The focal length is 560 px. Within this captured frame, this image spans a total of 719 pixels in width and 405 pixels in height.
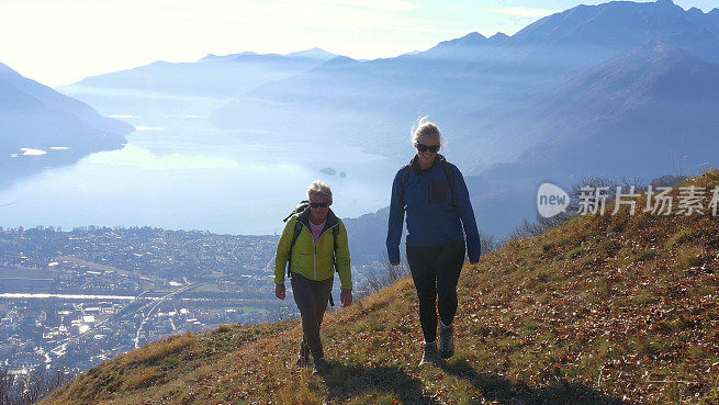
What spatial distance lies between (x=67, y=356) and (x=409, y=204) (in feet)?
222

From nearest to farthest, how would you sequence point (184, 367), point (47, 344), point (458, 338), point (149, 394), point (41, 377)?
point (458, 338) → point (149, 394) → point (184, 367) → point (41, 377) → point (47, 344)

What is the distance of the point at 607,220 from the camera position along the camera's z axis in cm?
1472

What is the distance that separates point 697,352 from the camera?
6347mm

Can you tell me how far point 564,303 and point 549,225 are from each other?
19536 mm

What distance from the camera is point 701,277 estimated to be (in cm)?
911

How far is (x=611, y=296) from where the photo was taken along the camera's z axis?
9.47 m

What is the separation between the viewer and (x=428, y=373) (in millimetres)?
7348

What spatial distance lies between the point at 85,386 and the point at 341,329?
24.3 feet

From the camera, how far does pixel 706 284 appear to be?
341 inches

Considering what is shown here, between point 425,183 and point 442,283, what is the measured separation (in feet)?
4.10

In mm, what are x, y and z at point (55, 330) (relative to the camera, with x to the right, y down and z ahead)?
(-42512, 17968, 77558)

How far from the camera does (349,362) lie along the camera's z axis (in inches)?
342

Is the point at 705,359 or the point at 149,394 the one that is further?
the point at 149,394

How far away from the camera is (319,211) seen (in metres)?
7.65

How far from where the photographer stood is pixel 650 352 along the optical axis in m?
6.72

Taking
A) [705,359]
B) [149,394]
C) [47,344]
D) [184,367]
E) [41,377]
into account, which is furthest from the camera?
[47,344]

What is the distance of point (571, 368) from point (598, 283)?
422 centimetres

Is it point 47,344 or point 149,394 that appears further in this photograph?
point 47,344

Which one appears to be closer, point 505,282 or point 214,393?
point 214,393

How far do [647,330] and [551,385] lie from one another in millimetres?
1889

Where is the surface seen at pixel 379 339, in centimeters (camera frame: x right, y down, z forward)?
(35, 244, 1004)

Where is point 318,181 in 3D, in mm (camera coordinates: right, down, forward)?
(-608, -310, 8390)
